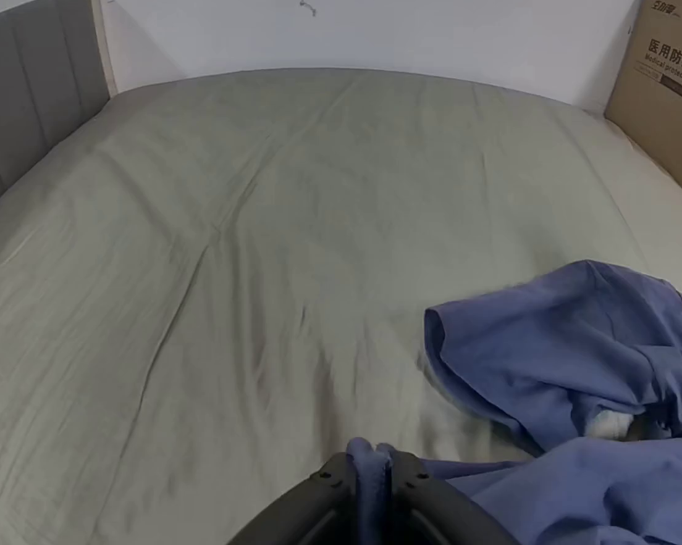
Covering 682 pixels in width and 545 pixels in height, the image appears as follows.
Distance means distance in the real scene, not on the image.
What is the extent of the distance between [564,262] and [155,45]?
108.7cm

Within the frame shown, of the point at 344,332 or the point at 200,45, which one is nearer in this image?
the point at 344,332

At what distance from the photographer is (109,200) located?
39.2 cm

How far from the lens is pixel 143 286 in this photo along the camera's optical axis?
28.6 cm

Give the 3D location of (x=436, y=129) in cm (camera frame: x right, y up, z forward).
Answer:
(15.1, 23.6, 53.2)

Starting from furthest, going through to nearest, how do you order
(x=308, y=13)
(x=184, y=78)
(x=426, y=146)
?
(x=184, y=78) > (x=308, y=13) > (x=426, y=146)

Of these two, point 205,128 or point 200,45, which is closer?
point 205,128

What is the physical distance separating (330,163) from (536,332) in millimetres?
316

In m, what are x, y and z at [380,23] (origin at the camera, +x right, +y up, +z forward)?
(0.084, 0.647, 0.762)

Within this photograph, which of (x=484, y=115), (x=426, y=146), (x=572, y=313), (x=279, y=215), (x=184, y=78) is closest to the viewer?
(x=572, y=313)

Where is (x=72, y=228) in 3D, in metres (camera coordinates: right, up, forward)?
(-0.333, 0.061, 0.356)

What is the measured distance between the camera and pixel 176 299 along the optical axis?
0.276 meters

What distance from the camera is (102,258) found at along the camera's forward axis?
314 mm

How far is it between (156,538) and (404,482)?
177mm

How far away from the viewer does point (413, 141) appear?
493 mm

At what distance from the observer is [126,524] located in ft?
0.494

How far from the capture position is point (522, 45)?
759 mm

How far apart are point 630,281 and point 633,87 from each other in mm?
911

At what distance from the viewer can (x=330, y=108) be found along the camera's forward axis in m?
0.583

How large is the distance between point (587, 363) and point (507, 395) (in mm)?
73

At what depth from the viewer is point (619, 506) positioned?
4.92 inches

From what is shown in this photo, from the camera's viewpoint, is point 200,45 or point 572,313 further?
point 200,45

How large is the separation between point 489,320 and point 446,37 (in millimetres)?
870
